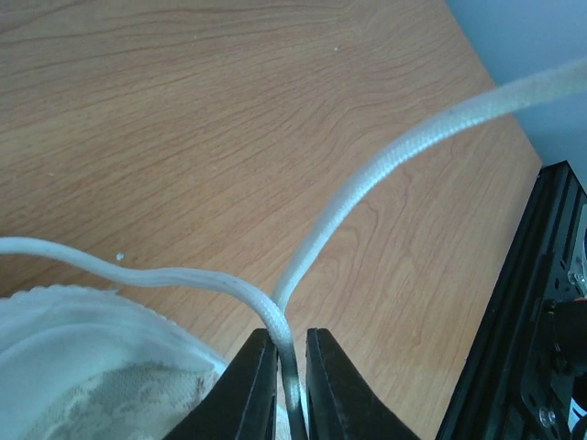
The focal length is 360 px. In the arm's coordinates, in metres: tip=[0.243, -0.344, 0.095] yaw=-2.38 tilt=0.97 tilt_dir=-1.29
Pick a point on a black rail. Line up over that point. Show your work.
Black rail: pixel (513, 348)
Where the gripper would land: (292, 350)
Gap right in the image ≈ 0.287 m
Gap up in the image ≈ 0.011 m
Image right, in the arm's axes = (cos(yaw), sin(yaw)) = (cos(-2.38), sin(-2.38)) = (-0.724, -0.690)
Image up, in the arm's axes = (-sin(yaw), cos(yaw)) = (0.690, -0.724)
Move = gap right × image right + gap up × image up = 0.287 × (-0.724, -0.690) + 0.011 × (0.690, -0.724) = (-0.200, -0.206) m
New position = tip + move = (0.243, -0.344) + (-0.200, -0.206) = (0.043, -0.550) m
Length of the move = √((-0.200)² + (-0.206)²) = 0.287 m
Lined up already (within 0.02 m)? 0.287 ≥ 0.02, so no
